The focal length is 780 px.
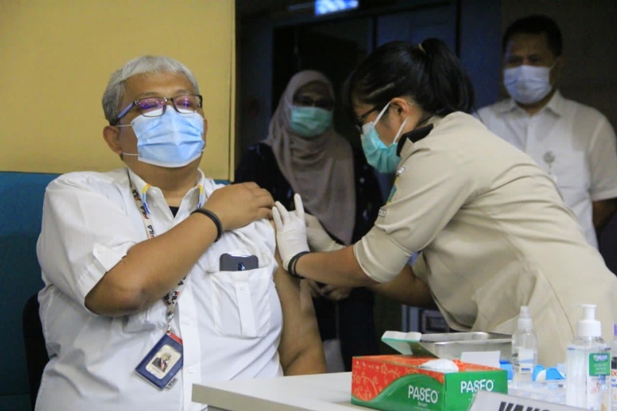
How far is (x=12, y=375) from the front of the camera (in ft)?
7.60

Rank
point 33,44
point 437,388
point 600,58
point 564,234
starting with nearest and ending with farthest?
point 437,388 → point 564,234 → point 33,44 → point 600,58

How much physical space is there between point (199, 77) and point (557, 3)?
161cm

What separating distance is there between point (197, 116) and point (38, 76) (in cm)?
59

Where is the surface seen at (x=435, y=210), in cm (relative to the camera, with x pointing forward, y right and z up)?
(206, 33, -1)

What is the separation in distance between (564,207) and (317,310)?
4.35ft

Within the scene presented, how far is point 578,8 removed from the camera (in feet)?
10.9

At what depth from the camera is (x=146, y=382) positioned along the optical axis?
1941 millimetres

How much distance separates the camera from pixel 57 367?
2.00 meters

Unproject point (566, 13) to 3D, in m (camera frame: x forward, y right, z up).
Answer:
(3.33, 1.10, 0.82)

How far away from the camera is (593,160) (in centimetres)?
323

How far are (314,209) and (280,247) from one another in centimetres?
102

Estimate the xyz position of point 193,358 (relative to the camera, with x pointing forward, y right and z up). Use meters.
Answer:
(2.01, -0.30, -0.39)

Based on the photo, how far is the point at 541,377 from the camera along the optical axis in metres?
1.41

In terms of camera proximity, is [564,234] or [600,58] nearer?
[564,234]

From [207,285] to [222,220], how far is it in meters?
0.18

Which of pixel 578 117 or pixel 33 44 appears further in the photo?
pixel 578 117

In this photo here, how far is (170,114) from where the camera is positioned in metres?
2.22

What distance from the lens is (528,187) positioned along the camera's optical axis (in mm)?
2105

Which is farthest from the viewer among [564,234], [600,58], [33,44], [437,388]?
[600,58]

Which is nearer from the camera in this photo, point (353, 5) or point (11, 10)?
point (11, 10)

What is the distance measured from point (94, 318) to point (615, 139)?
225cm

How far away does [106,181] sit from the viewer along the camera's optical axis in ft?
7.22
